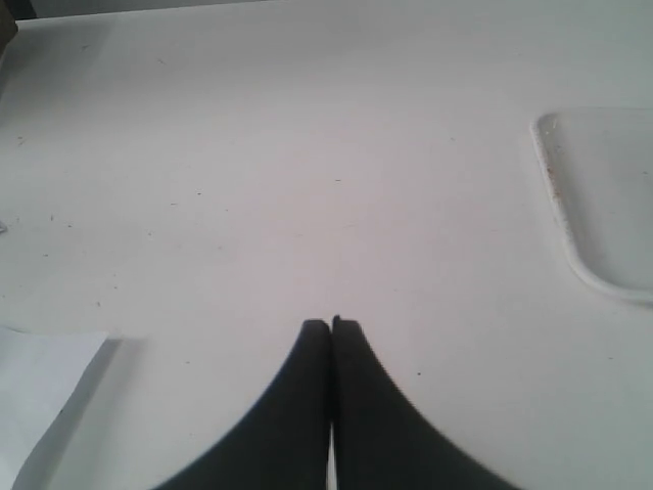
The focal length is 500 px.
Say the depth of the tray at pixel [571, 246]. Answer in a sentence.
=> Along the camera's viewing axis, the tray at pixel [571, 246] is 0.308 m out.
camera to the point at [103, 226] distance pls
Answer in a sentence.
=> From the lens, the point at [103, 226] is about 0.349 m away.
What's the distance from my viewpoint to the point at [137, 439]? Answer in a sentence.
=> Along the camera's viewing axis, the point at [137, 439] is 0.242 m out.
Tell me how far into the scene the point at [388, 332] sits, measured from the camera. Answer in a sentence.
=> The camera sees the point at [388, 332] at a depth of 0.275 m.
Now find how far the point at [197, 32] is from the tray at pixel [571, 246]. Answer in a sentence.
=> The Euclidean distance from the tray at pixel [571, 246] to the point at [197, 32] measures 0.476 m.
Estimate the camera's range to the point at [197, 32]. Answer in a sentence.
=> The distance from the camera to the point at [197, 32] comes out to 0.581 m.
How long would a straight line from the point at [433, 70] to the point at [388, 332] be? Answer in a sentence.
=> The Euclidean distance from the point at [433, 70] to the point at [388, 332] measures 0.313 m.
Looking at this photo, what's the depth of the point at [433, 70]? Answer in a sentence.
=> The point at [433, 70] lies at roughly 0.487 m from the camera.
